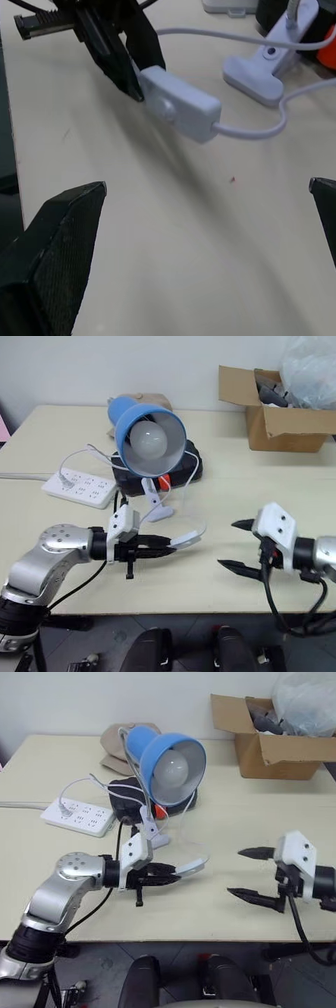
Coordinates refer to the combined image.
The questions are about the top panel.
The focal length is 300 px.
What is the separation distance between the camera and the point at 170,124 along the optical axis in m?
0.183

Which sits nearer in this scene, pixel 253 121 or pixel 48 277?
pixel 48 277

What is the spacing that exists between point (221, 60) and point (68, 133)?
0.632 feet

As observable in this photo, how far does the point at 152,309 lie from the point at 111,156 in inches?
4.99

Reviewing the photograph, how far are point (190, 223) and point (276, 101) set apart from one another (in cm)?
16.1

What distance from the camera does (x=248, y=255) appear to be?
0.216 m

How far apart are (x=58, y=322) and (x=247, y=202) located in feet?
0.641

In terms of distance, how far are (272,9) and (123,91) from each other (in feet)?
0.843

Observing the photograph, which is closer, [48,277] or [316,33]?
[48,277]

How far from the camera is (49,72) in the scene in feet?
1.031

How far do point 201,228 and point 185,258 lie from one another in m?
0.026

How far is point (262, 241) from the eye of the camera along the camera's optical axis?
22.3 centimetres

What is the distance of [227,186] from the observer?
248mm

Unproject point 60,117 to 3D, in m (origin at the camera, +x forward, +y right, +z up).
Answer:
(0.282, -0.100, 0.048)

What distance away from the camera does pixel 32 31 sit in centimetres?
19.5

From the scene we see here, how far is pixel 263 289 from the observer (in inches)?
7.98

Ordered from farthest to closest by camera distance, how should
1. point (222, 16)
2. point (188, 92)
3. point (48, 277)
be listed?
point (222, 16), point (188, 92), point (48, 277)

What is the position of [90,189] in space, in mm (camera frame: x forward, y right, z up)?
(92, -23, -7)

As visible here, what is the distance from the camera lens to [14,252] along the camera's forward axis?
0.062m

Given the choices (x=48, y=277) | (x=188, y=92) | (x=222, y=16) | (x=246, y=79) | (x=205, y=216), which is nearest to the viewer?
(x=48, y=277)

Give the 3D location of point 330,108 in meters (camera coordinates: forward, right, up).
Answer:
(0.307, 0.171, 0.062)

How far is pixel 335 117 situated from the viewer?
0.300 meters

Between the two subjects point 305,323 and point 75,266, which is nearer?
point 75,266
